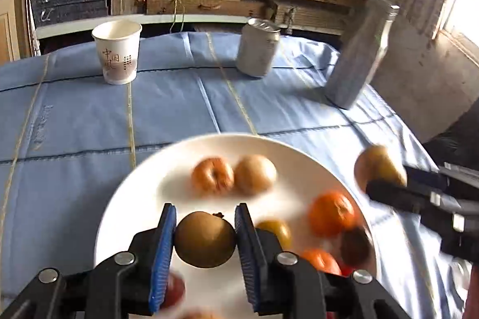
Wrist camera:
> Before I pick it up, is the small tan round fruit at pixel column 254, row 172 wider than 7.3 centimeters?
nope
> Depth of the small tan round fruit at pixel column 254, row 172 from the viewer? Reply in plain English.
I'd estimate 24.0 centimeters.
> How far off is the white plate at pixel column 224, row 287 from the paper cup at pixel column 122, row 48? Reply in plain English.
31.1 centimeters
